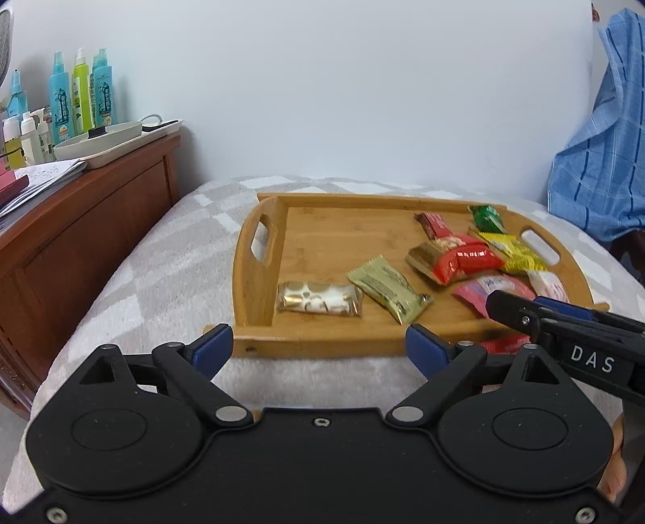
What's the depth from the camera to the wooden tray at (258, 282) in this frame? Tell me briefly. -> The camera is 23.4 centimetres from the wooden tray at (258, 282).
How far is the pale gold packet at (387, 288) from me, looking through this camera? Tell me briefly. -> Close to 23.6 centimetres.
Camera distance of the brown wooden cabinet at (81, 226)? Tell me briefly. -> About 27.2 centimetres.
